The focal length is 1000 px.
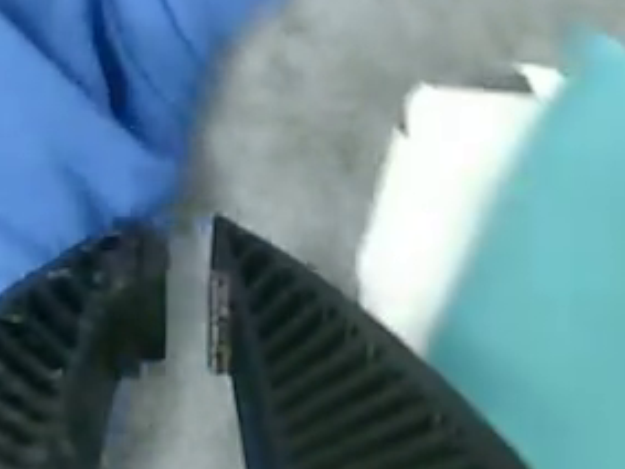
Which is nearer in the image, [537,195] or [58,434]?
[58,434]

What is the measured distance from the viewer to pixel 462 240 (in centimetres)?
12.7

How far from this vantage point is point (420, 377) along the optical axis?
10.7 cm

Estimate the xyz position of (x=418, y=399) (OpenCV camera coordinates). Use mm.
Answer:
(10, 16, 104)

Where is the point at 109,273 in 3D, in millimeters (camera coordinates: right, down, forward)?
(-24, 5, 120)

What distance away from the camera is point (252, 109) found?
139mm

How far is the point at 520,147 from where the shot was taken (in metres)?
0.122

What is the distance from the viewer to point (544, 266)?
12.3cm

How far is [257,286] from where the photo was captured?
0.122m

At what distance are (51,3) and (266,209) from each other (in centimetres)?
4.3

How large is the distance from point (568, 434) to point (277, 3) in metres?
0.066

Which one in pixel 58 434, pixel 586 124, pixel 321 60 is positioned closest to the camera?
pixel 58 434

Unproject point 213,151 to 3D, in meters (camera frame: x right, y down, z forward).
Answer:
(-0.014, -0.012, 0.141)

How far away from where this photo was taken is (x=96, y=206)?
5.16 inches

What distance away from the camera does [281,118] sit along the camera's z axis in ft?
0.459

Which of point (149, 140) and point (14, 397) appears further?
point (149, 140)

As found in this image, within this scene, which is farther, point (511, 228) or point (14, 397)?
point (511, 228)

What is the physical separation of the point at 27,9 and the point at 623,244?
77 mm

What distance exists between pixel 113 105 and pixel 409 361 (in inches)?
2.02

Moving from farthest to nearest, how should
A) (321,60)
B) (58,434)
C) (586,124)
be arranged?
(321,60)
(586,124)
(58,434)

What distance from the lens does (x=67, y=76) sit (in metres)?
0.122

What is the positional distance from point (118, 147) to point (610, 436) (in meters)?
0.071
